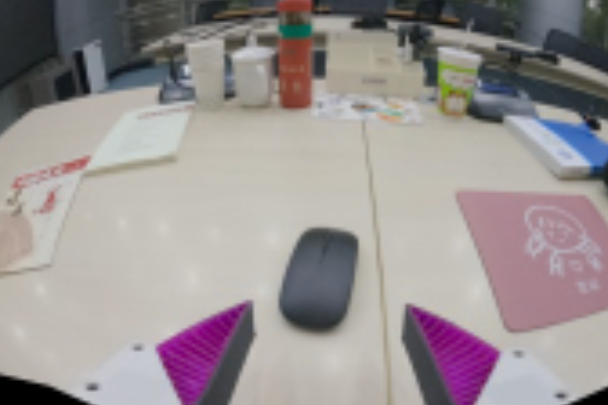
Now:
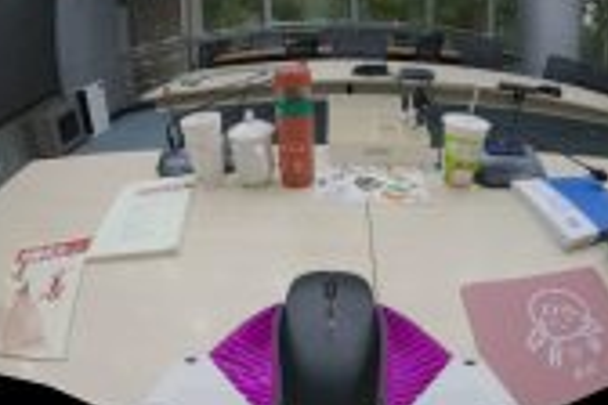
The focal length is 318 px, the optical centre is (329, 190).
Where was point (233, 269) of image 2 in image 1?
[230, 170]
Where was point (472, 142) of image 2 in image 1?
[465, 71]
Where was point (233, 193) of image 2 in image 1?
[232, 113]
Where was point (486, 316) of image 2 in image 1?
[482, 218]
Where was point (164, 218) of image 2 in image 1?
[164, 133]
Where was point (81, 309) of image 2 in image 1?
[73, 216]
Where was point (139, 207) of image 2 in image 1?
[139, 127]
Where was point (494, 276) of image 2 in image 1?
[488, 187]
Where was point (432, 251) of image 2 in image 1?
[427, 161]
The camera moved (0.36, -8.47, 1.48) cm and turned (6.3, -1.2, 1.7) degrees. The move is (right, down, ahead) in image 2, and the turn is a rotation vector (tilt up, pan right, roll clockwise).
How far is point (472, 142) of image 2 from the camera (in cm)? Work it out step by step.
In image 1: (465, 71)
Lens distortion: too large to triangulate
Depth by eye ≈ 52.1 cm
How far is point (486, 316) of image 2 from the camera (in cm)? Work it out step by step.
In image 1: (482, 218)
Lens distortion: too large to triangulate
Depth by eye ≈ 32.3 cm
